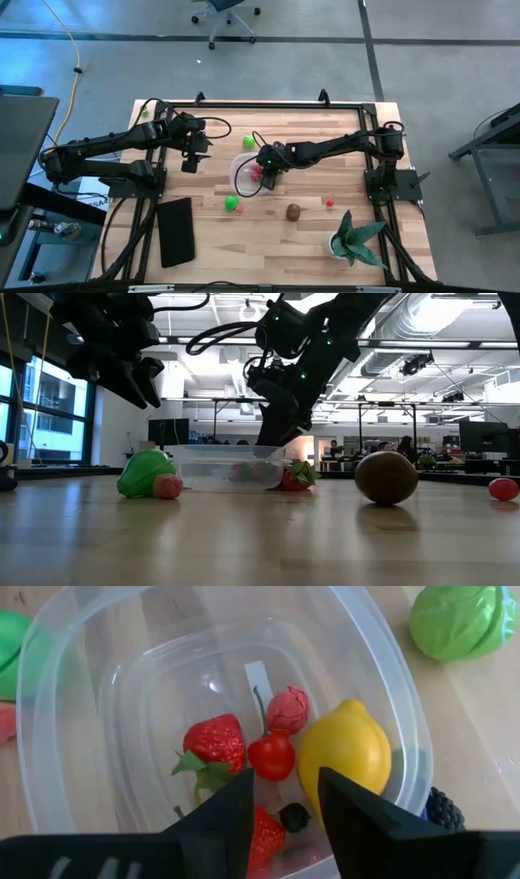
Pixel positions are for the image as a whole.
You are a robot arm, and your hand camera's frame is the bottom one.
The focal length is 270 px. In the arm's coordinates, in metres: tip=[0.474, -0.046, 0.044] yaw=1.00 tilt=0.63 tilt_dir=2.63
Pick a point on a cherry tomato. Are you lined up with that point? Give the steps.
Cherry tomato: pixel (272, 755)
Spot straight below the gripper: (286, 786)
Error right in the image ≈ -0.008 m
Error up in the image ≈ 0.013 m
Image right, in the arm's axes = (cos(yaw), sin(yaw)) = (cos(1.00), sin(1.00)) = (0.540, 0.841)
Image up, in the arm's axes = (-sin(yaw), cos(yaw)) = (-0.841, 0.540)
Move = error right × image right + error up × image up = -0.008 × (0.540, 0.841) + 0.013 × (-0.841, 0.540) = (-0.015, 0.000) m
New position = tip + move = (0.474, -0.046) + (-0.015, 0.000) = (0.459, -0.046) m
Length of the move = √((-0.015)² + 0.000²) = 0.015 m
Lined up (within 0.02 m)? 0.015 < 0.02, so yes
